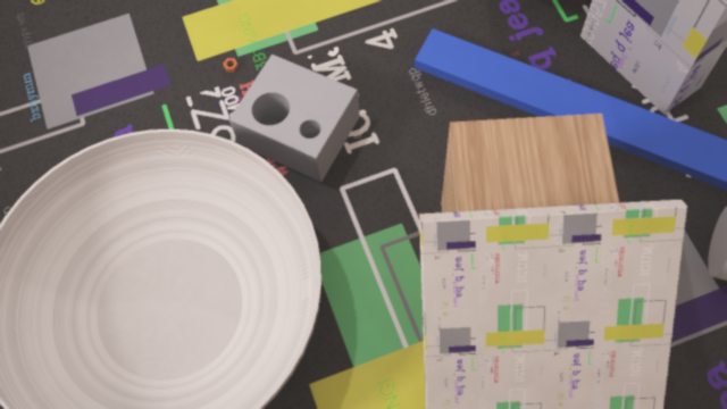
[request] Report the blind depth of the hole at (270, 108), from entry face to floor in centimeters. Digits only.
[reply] 4
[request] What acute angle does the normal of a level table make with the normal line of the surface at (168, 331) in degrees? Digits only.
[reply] 0
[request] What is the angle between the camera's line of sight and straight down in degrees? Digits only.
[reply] 25
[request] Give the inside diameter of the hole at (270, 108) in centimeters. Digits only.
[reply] 3
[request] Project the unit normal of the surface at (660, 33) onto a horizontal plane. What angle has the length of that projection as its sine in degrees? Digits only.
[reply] 90
